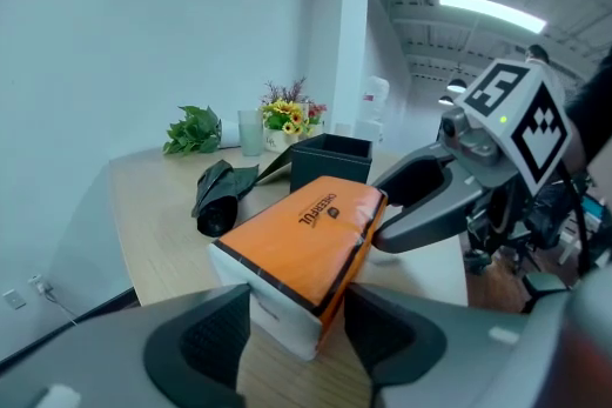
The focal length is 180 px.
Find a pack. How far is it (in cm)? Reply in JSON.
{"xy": [304, 238], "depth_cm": 10.1}
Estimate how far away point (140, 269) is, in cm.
15.1
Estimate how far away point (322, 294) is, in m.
0.086
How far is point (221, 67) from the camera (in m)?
0.739
